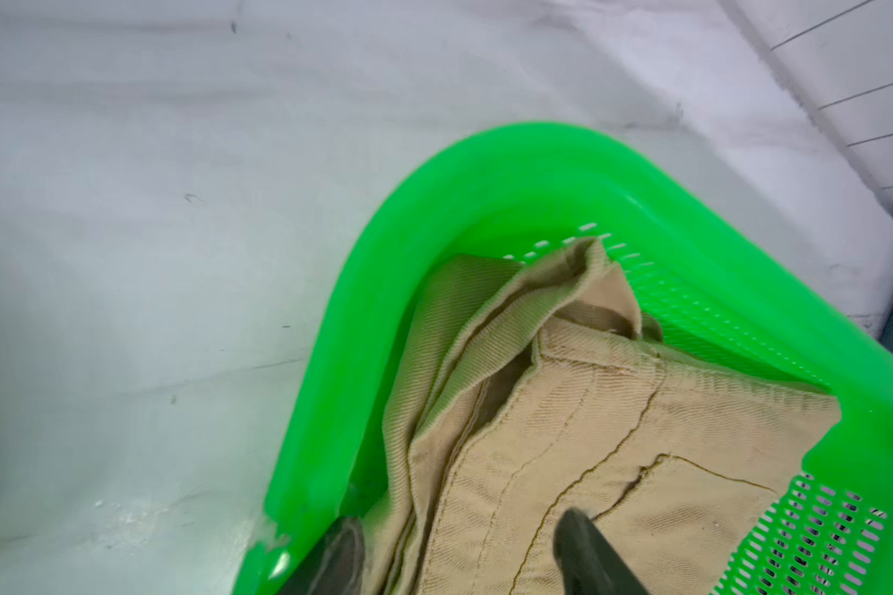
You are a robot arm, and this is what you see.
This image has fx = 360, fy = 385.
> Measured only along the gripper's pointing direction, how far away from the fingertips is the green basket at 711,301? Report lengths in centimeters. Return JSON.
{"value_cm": 8.7}
